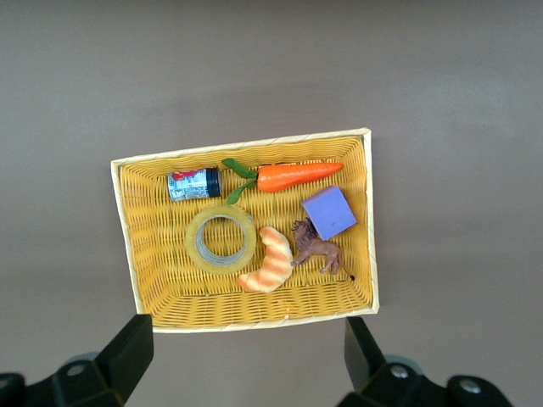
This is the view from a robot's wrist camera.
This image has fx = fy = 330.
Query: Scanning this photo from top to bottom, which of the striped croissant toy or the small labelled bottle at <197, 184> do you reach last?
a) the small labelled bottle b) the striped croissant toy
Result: b) the striped croissant toy
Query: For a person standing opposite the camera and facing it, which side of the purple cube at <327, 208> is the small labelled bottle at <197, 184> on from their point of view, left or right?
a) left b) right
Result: b) right
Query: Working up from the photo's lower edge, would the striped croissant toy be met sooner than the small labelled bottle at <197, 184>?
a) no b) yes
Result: b) yes
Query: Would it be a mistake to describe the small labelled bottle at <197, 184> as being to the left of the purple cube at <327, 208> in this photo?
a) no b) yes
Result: a) no
